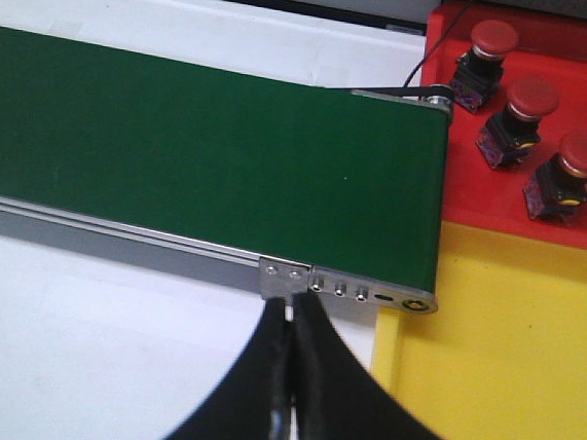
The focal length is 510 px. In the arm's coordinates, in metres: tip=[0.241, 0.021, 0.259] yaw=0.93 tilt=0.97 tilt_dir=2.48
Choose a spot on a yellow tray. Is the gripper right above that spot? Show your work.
Yellow tray: at (517, 354)
Going straight down, the gripper lands: below the image
Offset right in the image ~ 0.161 m
Offset up in the image ~ 0.073 m
Image right, in the arm's axes = (cos(yaw), sin(yaw)) = (cos(0.93), sin(0.93)) = (0.598, 0.802)
Image up, in the arm's axes = (-sin(yaw), cos(yaw)) = (-0.802, 0.598)
Move = offset right * image right + offset up * image up = 0.161 * (0.598, 0.802) + 0.073 * (-0.802, 0.598) = (0.038, 0.173) m
Goal = tip + move = (0.241, 0.021) + (0.038, 0.173) = (0.279, 0.194) m
Distance to move = sqrt(0.038**2 + 0.173**2) = 0.177 m
Lined up (within 0.02 m)? 0.177 >= 0.02, so no
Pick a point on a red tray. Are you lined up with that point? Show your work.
Red tray: at (476, 183)
Going straight down, the gripper lands: below the image
Offset right in the image ~ 0.163 m
Offset up in the image ~ 0.216 m
Image right, in the arm's axes = (cos(yaw), sin(yaw)) = (cos(0.93), sin(0.93)) = (0.598, 0.802)
Image up, in the arm's axes = (-sin(yaw), cos(yaw)) = (-0.802, 0.598)
Move = offset right * image right + offset up * image up = 0.163 * (0.598, 0.802) + 0.216 * (-0.802, 0.598) = (-0.076, 0.260) m
Goal = tip + move = (0.241, 0.021) + (-0.076, 0.260) = (0.165, 0.281) m
Distance to move = sqrt((-0.076)**2 + 0.260**2) = 0.271 m
Lined up (within 0.02 m)? 0.271 >= 0.02, so no
